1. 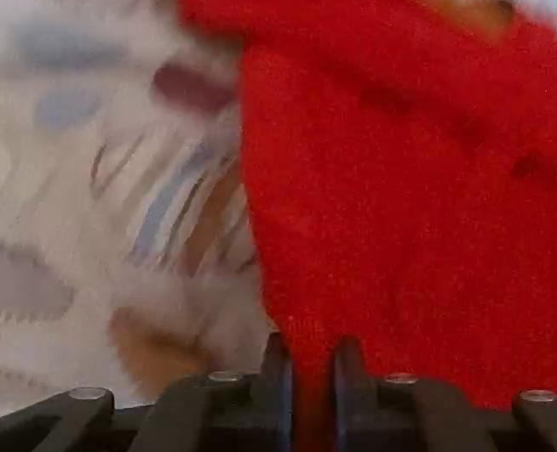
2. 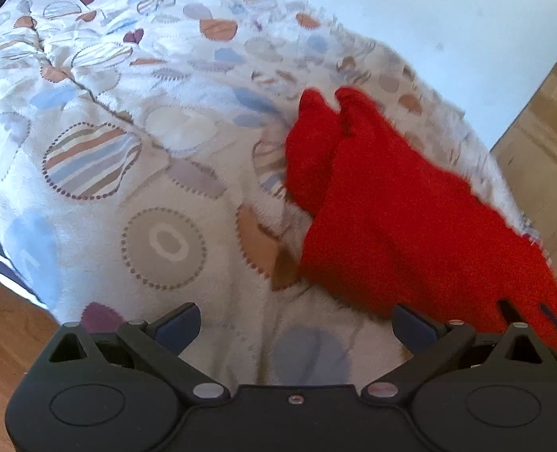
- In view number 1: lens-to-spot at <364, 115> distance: 32.4cm.
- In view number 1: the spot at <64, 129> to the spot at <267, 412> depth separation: 16.7cm.
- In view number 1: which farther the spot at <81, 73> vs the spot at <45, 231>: The spot at <81, 73>.
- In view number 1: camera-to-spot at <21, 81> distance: 28.4cm.
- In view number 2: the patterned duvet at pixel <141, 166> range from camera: 19.1cm.
